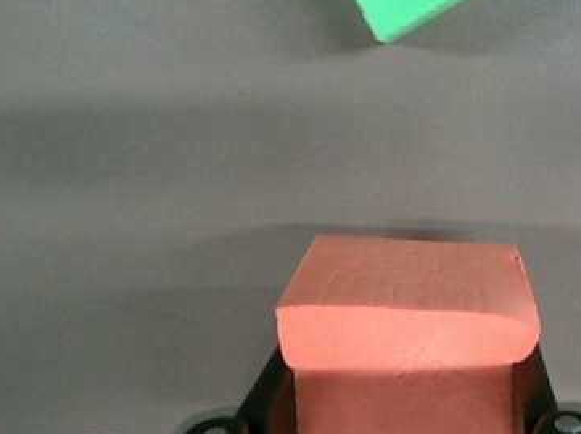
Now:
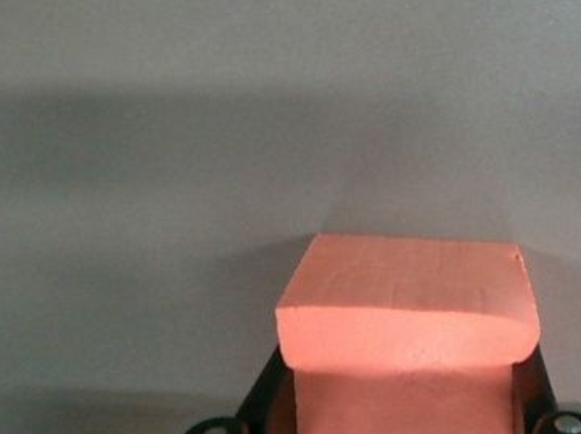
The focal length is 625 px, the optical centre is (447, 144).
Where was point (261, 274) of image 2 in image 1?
[160, 349]
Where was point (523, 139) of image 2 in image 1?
[368, 230]
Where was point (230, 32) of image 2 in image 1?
[121, 156]
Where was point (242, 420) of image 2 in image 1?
on the gripper
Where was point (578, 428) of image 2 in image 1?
on the gripper
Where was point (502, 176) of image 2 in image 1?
hidden
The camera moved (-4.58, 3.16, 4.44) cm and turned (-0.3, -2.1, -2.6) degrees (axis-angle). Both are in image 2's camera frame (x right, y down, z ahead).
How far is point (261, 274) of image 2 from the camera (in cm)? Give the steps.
In image 1: (160, 349)
Lens distortion: small
With the camera's turn undone = (160, 349) rotated by (0.3, 2.1, 2.6) degrees = (179, 330)
Shift in x = 179 - 261 = -82 px
Pixels from centre = 179 - 447 = -268 px
Depth = (focal length * move right - pixels from centre * move ahead) / shift = (625 * (-4.58) - (-268) * 4.44) / (-82) = (-2862.5 - (-1189.92)) / (-82) = -1672.58 / (-82) = 20.4 cm
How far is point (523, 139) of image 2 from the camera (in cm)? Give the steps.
In image 1: (368, 230)
Lens distortion: small
With the camera's turn undone = (368, 230) rotated by (0.3, 2.1, 2.6) degrees = (387, 223)
Shift in x = 387 - 523 = -136 px
Pixels from centre = 387 - 447 = -60 px
Depth = (focal length * move right - pixels from centre * move ahead) / shift = (625 * (-4.58) - (-60) * 4.44) / (-136) = (-2862.5 - (-266.4)) / (-136) = -2596.1 / (-136) = 19.1 cm
